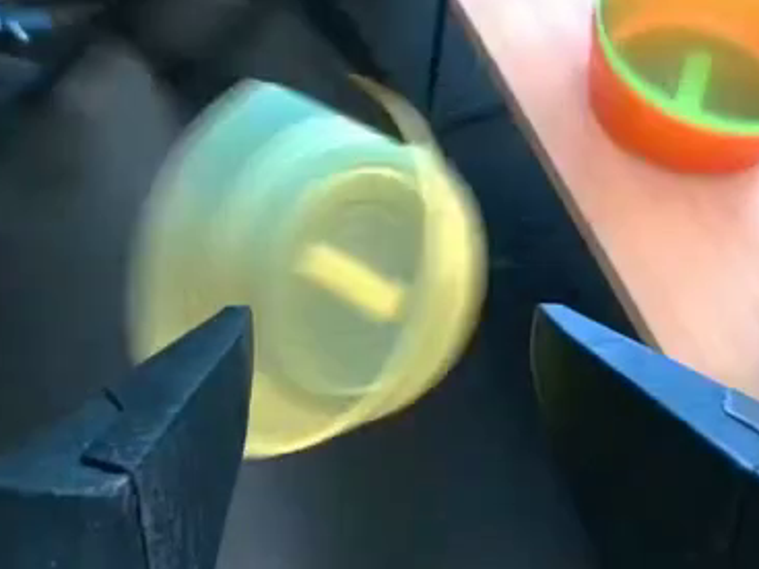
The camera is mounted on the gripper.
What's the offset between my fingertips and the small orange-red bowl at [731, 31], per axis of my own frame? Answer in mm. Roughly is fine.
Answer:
186 millimeters right, 32 millimeters up and 262 millimeters forward
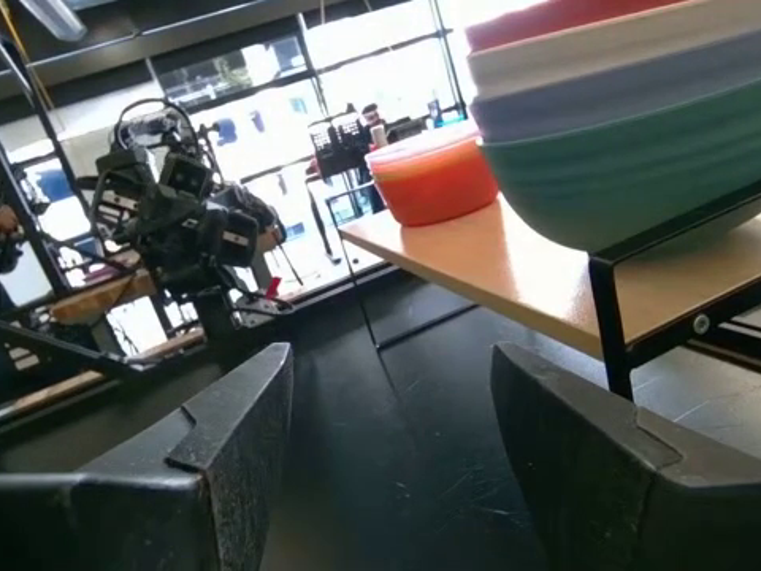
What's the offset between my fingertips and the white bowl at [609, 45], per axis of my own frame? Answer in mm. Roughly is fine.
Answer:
82 millimeters right, 73 millimeters up and 113 millimeters forward
